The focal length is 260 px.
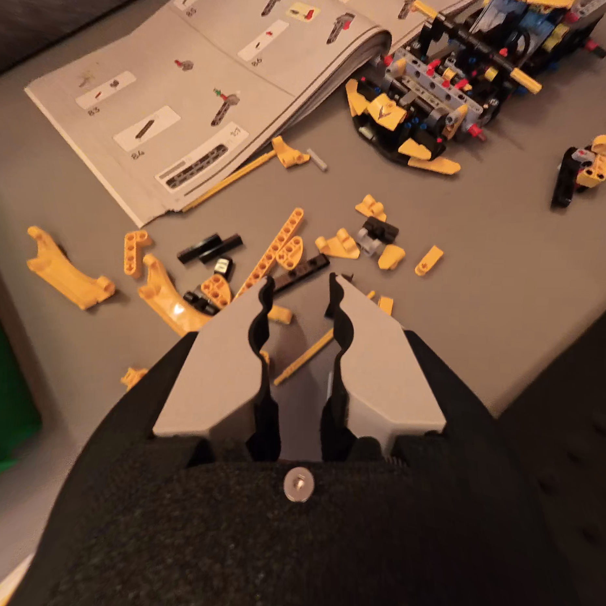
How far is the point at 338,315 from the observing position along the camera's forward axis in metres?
0.11

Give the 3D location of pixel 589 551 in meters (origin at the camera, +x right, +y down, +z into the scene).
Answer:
(0.131, 0.113, 0.119)

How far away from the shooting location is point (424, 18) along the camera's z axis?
0.825ft

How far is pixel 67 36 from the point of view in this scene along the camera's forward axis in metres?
0.25

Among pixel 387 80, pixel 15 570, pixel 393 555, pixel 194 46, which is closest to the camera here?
pixel 393 555

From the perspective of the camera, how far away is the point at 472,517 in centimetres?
4.5

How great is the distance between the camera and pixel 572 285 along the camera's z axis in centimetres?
18.0

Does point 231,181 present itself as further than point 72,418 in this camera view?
Yes

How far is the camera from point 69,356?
167mm

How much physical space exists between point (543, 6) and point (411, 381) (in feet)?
0.89

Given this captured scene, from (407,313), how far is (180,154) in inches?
8.33

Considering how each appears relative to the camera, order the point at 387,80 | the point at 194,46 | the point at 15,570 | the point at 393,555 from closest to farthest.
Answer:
the point at 393,555 < the point at 15,570 < the point at 387,80 < the point at 194,46

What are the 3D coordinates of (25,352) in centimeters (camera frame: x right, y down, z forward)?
(-17.6, 3.1, 16.8)

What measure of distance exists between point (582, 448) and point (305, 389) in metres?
0.14

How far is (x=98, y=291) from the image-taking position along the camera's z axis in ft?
0.56

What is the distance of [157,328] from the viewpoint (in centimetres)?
17.3

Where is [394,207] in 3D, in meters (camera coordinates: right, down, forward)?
(0.070, -0.073, 0.199)

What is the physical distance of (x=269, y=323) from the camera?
0.570ft

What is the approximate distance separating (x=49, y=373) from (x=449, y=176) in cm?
31.2

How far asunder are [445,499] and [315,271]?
146 millimetres

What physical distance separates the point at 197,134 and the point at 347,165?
0.411ft

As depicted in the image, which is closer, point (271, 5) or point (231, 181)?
point (231, 181)

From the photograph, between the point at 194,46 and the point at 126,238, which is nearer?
the point at 126,238
